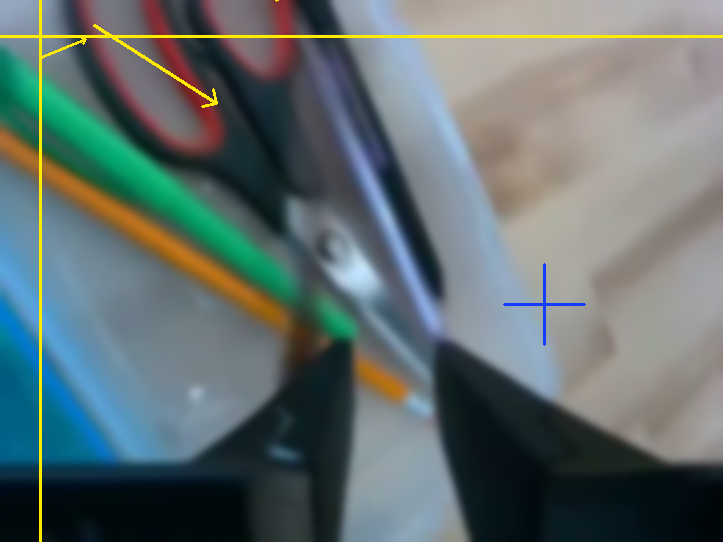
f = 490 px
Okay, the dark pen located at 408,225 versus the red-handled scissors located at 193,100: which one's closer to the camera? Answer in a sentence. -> The red-handled scissors are closer.
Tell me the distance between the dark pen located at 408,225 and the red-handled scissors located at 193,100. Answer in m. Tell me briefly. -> Looks like 0.098 meters.
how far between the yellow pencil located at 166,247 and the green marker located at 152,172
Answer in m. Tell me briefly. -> Approximately 0.026 meters.
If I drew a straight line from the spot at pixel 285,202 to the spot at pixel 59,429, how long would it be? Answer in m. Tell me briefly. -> Looks like 0.109 meters.
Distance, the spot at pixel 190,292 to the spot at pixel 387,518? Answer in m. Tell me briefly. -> Approximately 0.132 meters.
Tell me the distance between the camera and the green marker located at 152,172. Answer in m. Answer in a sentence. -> It's roughly 0.165 meters from the lens.
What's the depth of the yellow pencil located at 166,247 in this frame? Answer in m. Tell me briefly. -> 0.168 meters, roughly.
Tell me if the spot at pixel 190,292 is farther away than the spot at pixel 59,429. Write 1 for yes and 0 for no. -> 1
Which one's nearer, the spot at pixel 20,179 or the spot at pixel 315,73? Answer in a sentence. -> It looks like the spot at pixel 20,179 is nearer.
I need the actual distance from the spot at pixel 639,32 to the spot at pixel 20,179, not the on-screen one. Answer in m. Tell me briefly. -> Approximately 0.360 meters.
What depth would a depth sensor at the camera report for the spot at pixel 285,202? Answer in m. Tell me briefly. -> 0.188 meters from the camera.
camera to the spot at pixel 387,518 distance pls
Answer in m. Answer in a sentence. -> That's 0.216 meters.
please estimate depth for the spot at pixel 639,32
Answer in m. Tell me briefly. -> 0.321 meters.
